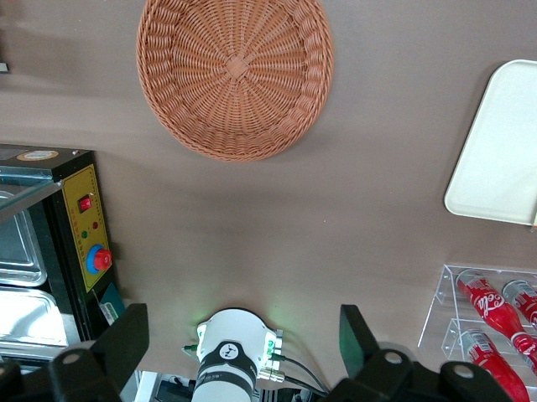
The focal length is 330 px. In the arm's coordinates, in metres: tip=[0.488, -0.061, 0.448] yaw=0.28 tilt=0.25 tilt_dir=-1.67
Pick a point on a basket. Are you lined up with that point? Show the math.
Basket: pixel (236, 75)
Spot straight below the gripper: (283, 142)
Offset right in the picture ~ -0.079 m
Offset up in the picture ~ 0.101 m
Picture right, in the arm's axes = (cos(yaw), sin(yaw)) = (cos(0.28), sin(0.28)) = (0.961, 0.276)
Picture up, in the arm's axes = (-sin(yaw), cos(yaw)) = (-0.276, 0.961)
Move = offset right * picture right + offset up * picture up = -0.079 * (0.961, 0.276) + 0.101 * (-0.276, 0.961) = (-0.104, 0.075) m
Target = tip + move = (0.488, -0.061) + (-0.104, 0.075) = (0.384, 0.014) m
Length of the move = sqrt((-0.104)**2 + 0.075**2) = 0.128 m
Lined up (within 0.02 m)? 0.128 >= 0.02, so no
